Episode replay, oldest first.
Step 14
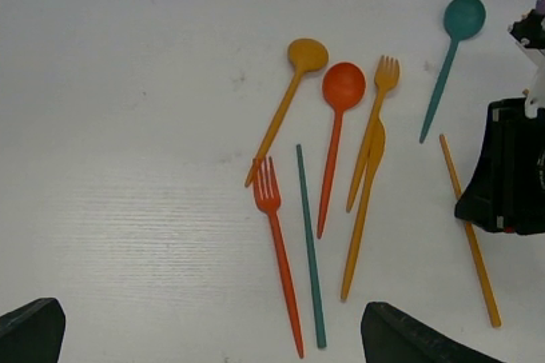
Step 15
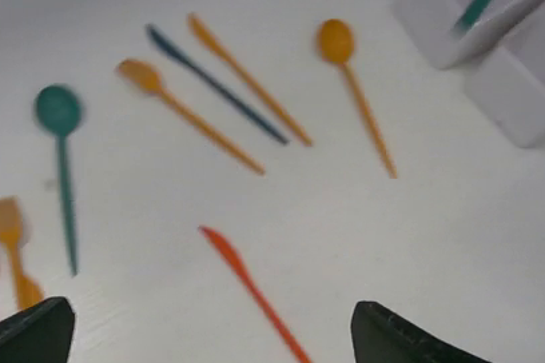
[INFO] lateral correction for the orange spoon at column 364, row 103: Right by 137 mm.
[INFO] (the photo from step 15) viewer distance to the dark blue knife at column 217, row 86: 510 mm.
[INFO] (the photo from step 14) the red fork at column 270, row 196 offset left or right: Right by 39 mm.
